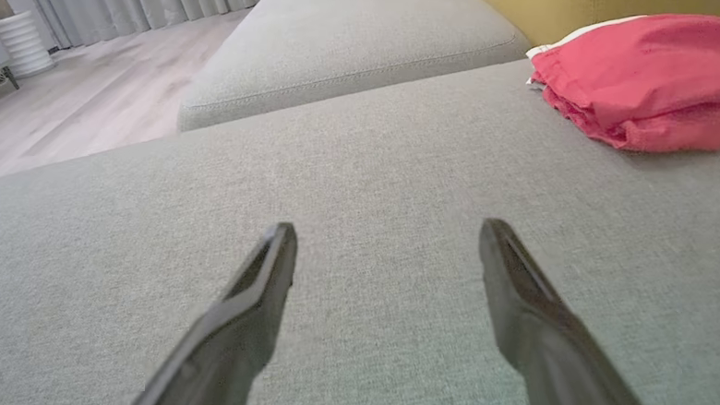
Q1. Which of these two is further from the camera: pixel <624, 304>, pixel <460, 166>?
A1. pixel <460, 166>

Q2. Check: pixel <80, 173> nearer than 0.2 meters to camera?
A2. No.

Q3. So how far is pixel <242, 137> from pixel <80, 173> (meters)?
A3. 0.149

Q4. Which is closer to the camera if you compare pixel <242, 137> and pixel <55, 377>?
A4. pixel <55, 377>

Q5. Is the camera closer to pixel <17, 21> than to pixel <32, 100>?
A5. No.

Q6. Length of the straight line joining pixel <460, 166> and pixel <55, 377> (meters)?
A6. 0.238

